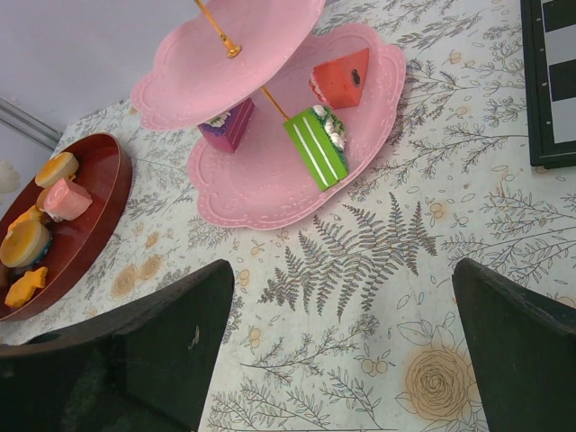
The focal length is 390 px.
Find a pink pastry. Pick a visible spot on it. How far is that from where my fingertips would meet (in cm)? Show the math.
Where the fingertips would meet: at (342, 268), depth ~ 14.9 cm
Pink pastry: at (67, 202), depth ~ 53.3 cm
Forward = object depth - fingertip depth = 53.3 - 14.9 = 38.4 cm
Right of the fingertips ~ -38.3 cm
Down from the fingertips ~ -4.4 cm
Total distance = sqrt(forward**2 + right**2 + down**2) = sqrt(38.4**2 + (-38.3)**2 + (-4.4)**2) = 54.4 cm
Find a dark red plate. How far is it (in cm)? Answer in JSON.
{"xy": [103, 175], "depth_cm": 58.4}
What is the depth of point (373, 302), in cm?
28.4
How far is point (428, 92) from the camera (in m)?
0.356
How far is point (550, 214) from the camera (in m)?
0.255
